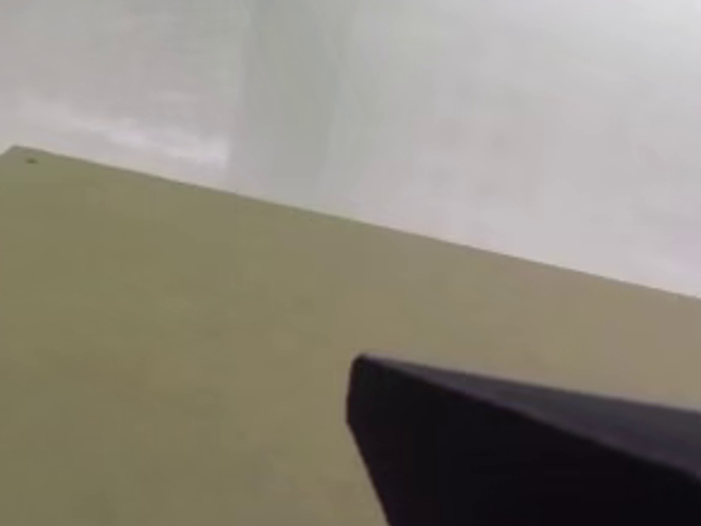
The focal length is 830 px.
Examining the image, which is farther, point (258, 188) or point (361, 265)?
point (258, 188)

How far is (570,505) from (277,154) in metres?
0.626

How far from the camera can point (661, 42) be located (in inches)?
25.23

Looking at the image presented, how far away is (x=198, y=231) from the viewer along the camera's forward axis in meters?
0.443

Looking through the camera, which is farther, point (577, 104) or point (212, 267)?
point (577, 104)

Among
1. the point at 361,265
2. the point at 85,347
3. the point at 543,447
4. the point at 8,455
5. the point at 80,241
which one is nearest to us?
the point at 543,447

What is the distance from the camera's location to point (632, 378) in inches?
16.27

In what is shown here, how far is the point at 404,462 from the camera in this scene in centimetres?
10.2

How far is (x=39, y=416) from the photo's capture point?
0.275 metres

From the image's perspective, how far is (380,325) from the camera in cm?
40.1

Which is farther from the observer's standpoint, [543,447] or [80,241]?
[80,241]

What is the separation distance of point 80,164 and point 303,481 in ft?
0.931

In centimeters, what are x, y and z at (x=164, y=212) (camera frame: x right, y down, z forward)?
(-10.4, -2.8, 45.7)

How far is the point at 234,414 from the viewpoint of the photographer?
0.311 meters

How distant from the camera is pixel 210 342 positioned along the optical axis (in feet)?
1.151

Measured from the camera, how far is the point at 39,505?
0.239 m

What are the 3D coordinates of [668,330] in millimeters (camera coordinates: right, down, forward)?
(196, 44, 479)

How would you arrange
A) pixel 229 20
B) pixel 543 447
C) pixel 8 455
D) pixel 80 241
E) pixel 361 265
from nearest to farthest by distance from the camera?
pixel 543 447 < pixel 8 455 < pixel 80 241 < pixel 361 265 < pixel 229 20

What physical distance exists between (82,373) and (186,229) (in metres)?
0.151

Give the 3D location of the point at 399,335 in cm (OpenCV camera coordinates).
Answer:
(2.4, 3.4, 39.8)

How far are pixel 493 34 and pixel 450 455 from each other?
23.42 inches

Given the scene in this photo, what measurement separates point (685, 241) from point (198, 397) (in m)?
0.539

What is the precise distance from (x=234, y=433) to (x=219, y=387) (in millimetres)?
27
